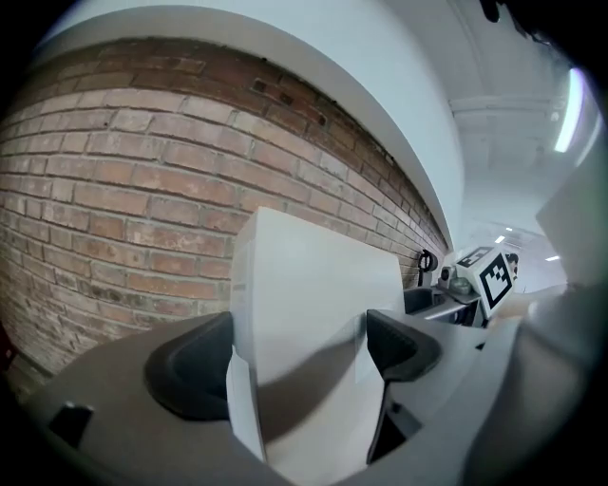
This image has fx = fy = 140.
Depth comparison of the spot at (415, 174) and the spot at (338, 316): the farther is the spot at (415, 174).
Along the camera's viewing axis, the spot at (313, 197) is 39 cm out.
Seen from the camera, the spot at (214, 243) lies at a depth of 30 cm.
